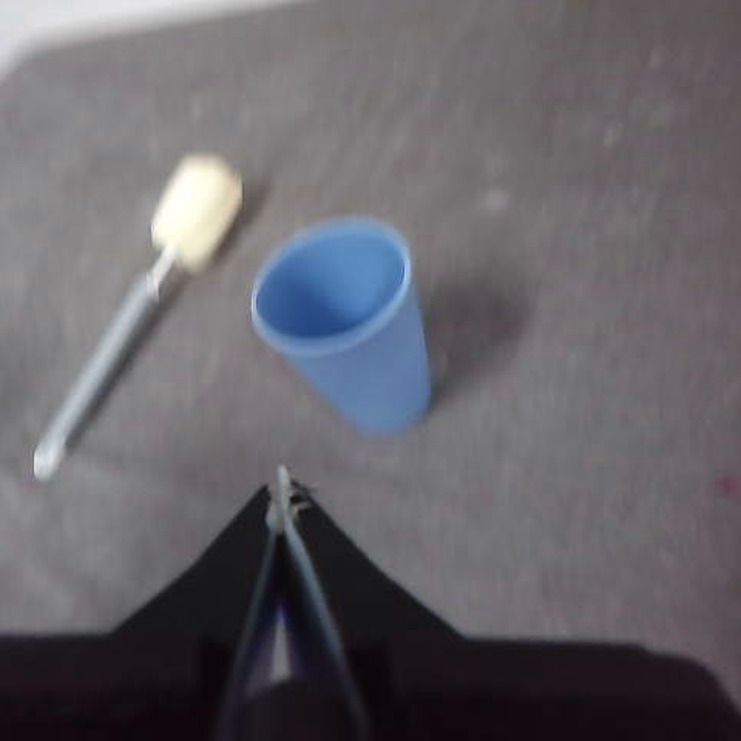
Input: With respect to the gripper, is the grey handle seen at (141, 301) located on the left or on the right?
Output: Left
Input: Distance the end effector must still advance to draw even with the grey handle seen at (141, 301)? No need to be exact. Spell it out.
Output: Forty-one centimetres
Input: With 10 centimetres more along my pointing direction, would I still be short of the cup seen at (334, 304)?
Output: Yes
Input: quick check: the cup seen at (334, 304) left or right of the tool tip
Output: Right
